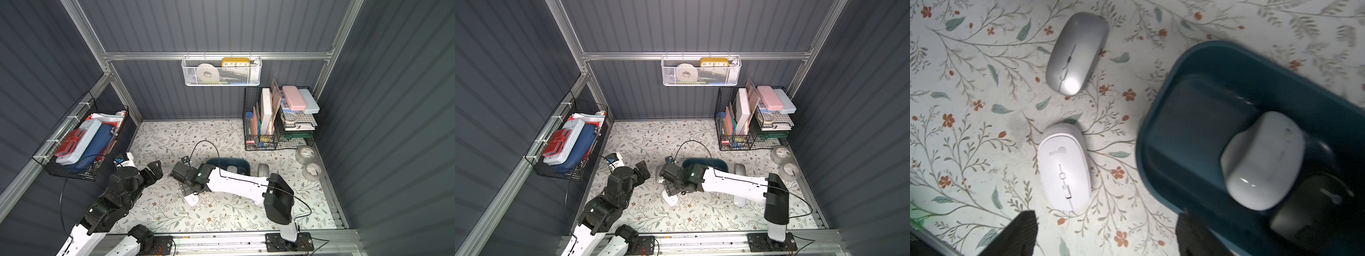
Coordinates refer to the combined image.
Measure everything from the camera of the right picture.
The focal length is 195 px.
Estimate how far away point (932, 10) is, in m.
0.293
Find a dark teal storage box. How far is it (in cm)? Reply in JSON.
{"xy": [1197, 82], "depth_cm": 25.5}
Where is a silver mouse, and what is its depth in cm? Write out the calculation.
Position in the image: (1077, 53)
Edges: (1058, 93), (1093, 13)
Apparent span = √((1093 − 1058)² + (93 − 13)²) = 87 px
Physical span ≈ 11.0 cm
Depth = focal length × physical span / apparent span = 195 × 11.0 / 87 = 24.7 cm
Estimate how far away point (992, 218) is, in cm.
25.1
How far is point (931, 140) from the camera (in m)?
0.268
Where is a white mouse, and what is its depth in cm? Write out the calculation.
Position in the image: (1064, 166)
Edges: (1039, 172), (1087, 164)
Apparent span = √((1087 − 1039)² + (172 − 164)²) = 49 px
Physical span ≈ 5.7 cm
Depth = focal length × physical span / apparent span = 195 × 5.7 / 49 = 22.7 cm
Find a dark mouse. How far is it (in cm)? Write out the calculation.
Position in the image: (1308, 204)
Edges: (1292, 243), (1334, 176)
Apparent span = √((1334 − 1292)² + (243 − 176)²) = 79 px
Physical span ≈ 7.9 cm
Depth = focal length × physical span / apparent span = 195 × 7.9 / 79 = 19.5 cm
